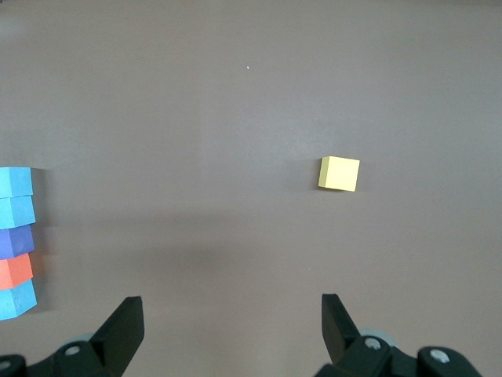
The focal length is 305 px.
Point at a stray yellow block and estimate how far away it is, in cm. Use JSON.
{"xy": [339, 173], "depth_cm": 59.0}
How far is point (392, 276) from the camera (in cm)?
67.0
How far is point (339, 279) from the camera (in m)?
0.669
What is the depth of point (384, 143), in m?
0.646
